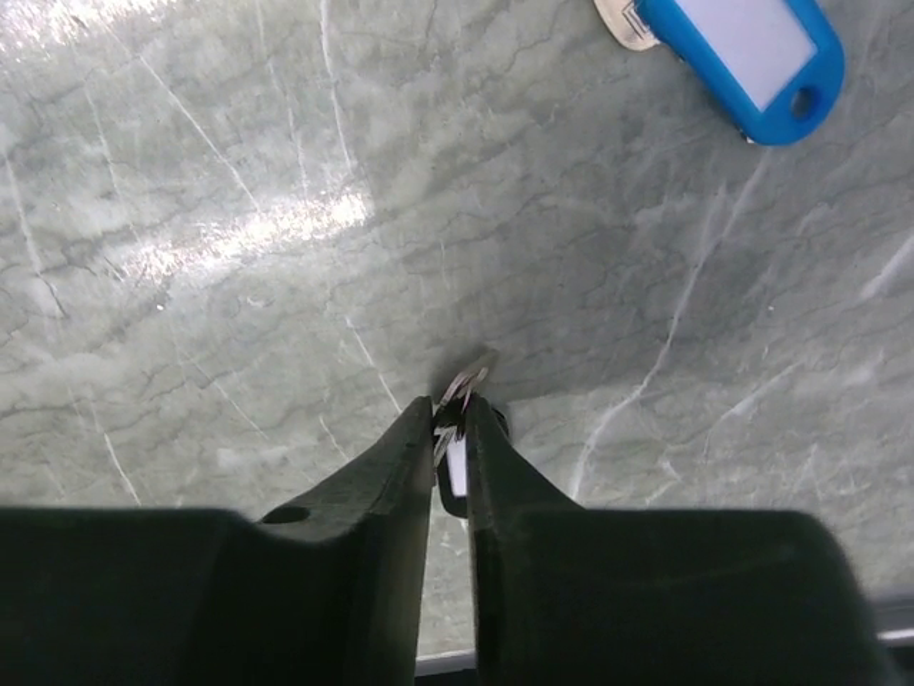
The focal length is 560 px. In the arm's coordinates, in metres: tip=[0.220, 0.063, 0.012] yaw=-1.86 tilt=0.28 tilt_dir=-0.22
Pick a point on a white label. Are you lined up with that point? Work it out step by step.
White label: at (757, 36)
Going straight down, the gripper lands at: (448, 402)
Offset right in the image ≈ 0.058 m
Offset up in the image ≈ 0.088 m
Image right, in the arm's axes = (cos(yaw), sin(yaw)) = (cos(-1.86), sin(-1.86)) = (-0.285, -0.958)
Image up, in the arm's axes = (-sin(yaw), cos(yaw)) = (0.958, -0.285)
Move = offset right × image right + offset up × image up = 0.058 × (-0.285, -0.958) + 0.088 × (0.958, -0.285) = (0.068, -0.081) m
Target = tip + move = (0.220, 0.063) + (0.068, -0.081) = (0.288, -0.018) m
Distance to move = √(0.068² + (-0.081)²) = 0.106 m
Lined up (within 0.02 m)? 0.106 ≥ 0.02, so no
